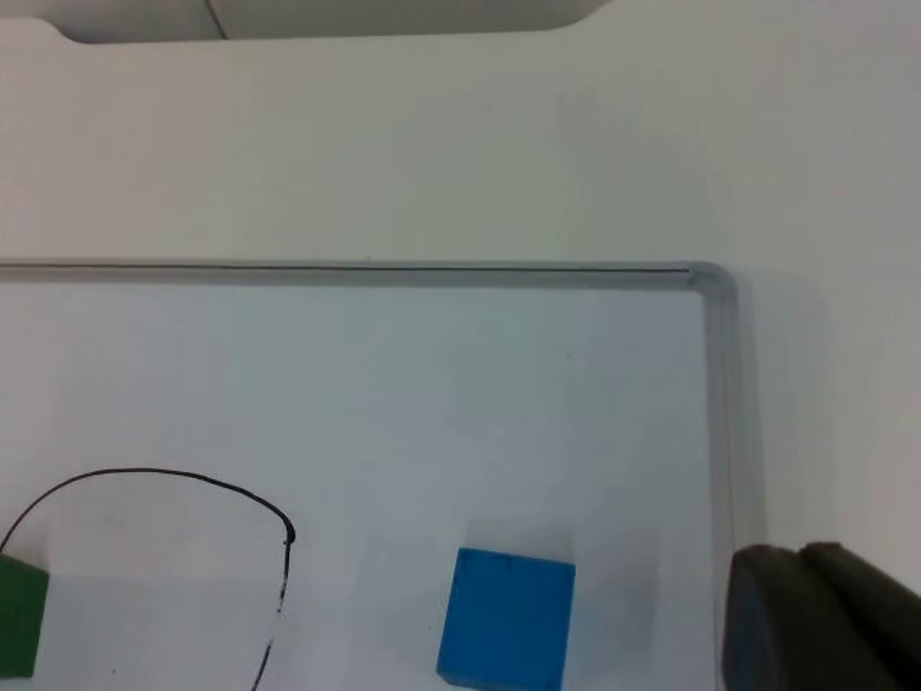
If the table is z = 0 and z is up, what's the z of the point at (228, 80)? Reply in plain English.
The point at (228, 80) is 0.000 m above the table.

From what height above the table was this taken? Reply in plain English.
The camera is 0.408 m above the table.

